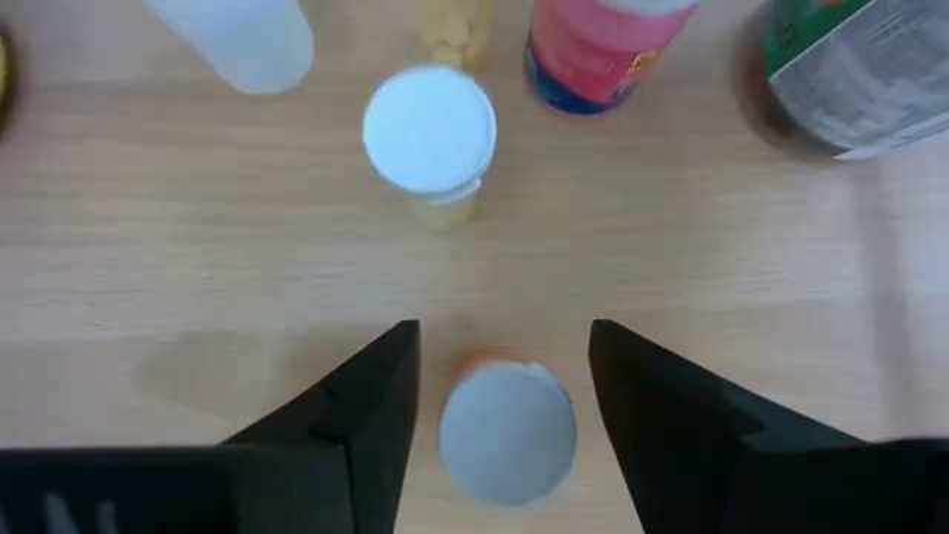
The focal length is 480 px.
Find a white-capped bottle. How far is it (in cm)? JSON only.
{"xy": [432, 131], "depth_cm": 9.5}
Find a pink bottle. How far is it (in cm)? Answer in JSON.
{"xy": [601, 52], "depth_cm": 11.7}
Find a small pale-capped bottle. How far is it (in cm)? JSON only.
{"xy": [507, 435], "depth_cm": 8.9}
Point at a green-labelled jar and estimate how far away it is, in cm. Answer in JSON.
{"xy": [853, 74], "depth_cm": 12.0}
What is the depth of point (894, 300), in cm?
15.5
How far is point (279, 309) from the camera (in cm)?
15.0
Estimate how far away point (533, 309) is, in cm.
15.2
